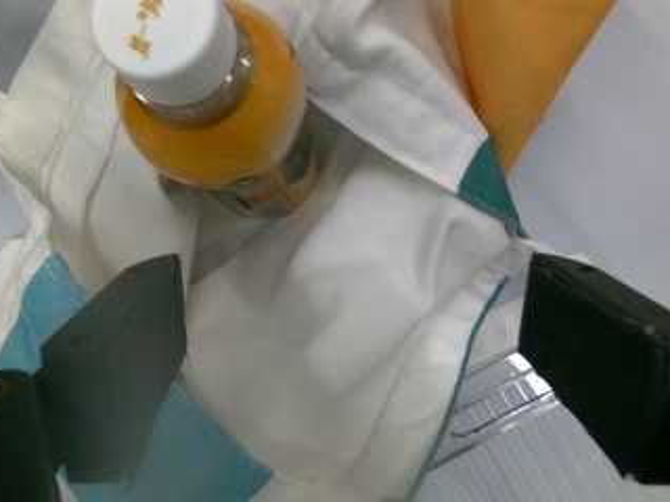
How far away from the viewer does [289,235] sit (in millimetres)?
236

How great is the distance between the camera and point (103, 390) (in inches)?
2.48

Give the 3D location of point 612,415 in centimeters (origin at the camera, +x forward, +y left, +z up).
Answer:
(7.5, -4.5, -2.6)

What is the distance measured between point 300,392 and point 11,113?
17.7 cm

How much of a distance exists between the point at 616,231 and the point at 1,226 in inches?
13.99

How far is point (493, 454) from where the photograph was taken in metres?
0.25

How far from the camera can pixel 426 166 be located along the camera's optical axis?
0.18m

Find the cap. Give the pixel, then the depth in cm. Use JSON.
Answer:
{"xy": [164, 49], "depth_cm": 9.6}

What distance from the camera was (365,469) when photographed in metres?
0.18

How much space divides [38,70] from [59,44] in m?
0.02

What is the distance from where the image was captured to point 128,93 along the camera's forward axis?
127mm

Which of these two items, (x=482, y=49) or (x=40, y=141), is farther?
(x=40, y=141)

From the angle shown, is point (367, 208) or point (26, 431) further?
point (367, 208)

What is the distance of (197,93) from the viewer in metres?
0.11

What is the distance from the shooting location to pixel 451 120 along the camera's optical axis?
18.0 cm

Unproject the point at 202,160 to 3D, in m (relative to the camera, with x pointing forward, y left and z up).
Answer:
(0.133, 0.040, 0.027)

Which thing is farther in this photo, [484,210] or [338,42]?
[484,210]

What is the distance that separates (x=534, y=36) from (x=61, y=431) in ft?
0.62
